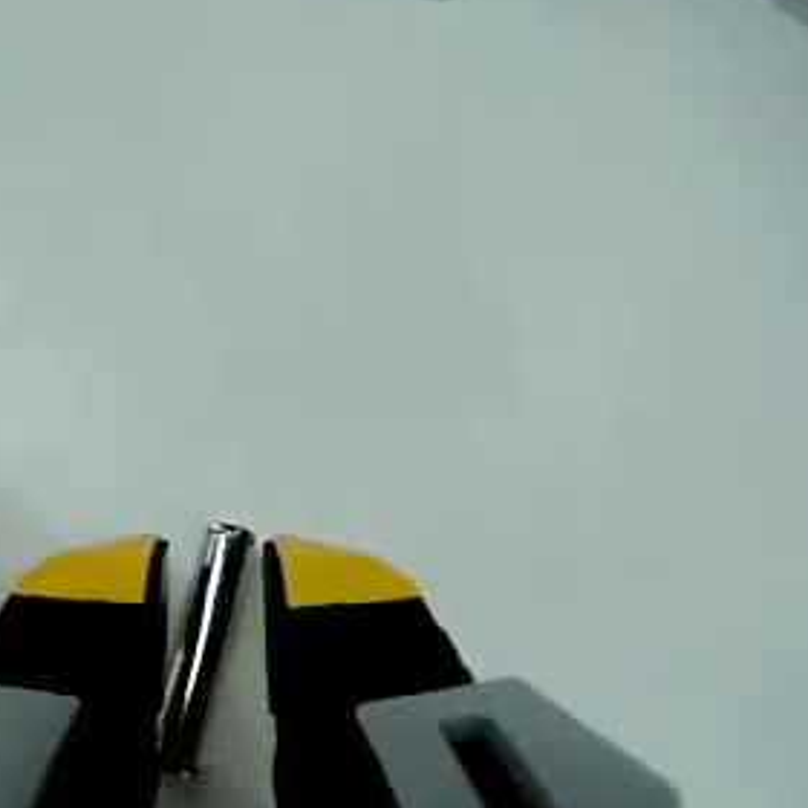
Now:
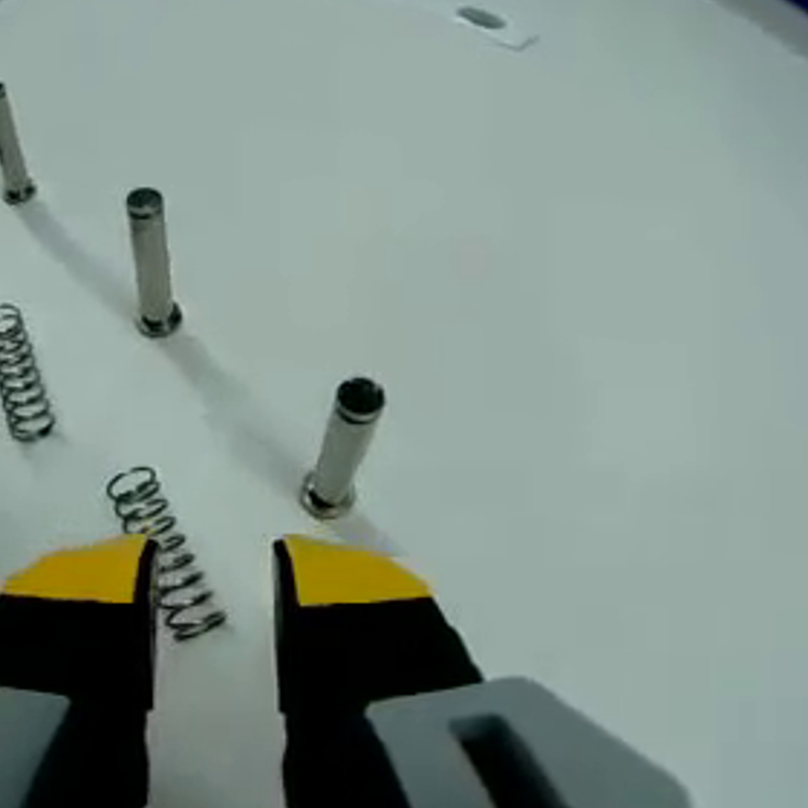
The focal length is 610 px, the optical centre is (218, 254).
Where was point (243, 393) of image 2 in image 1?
hidden
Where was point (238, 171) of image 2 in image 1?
[27, 228]
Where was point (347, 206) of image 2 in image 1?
[180, 279]
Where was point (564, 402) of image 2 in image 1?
[502, 596]
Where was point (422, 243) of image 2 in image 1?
[293, 337]
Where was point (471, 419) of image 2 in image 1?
hidden
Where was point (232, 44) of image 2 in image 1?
[57, 23]
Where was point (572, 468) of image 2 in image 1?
hidden
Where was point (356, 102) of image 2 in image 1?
[212, 96]
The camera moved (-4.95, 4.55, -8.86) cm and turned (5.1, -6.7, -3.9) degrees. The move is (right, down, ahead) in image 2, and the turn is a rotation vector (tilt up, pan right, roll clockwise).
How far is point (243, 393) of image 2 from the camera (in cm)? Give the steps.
Same point in image 1: hidden, so can't triangulate
Estimated depth ≈ 20.2 cm
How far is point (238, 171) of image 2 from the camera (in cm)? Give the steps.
Same point in image 1: (27, 228)
Lens distortion: small
Without the rotation = (27, 228) rotated by (-5.1, 6.7, 3.9) degrees = (103, 272)
Shift in x = 103 − 238 = -135 px
Pixels from centre = 103 − 218 = -115 px
Depth = (focal length × move right − pixels from centre × move ahead) ÷ shift = (610 × (-4.95) − (-115) × (-8.86)) ÷ (-135) = (-3019.5 − 1018.9) ÷ (-135) = -4038.4 ÷ (-135) = 29.9 cm
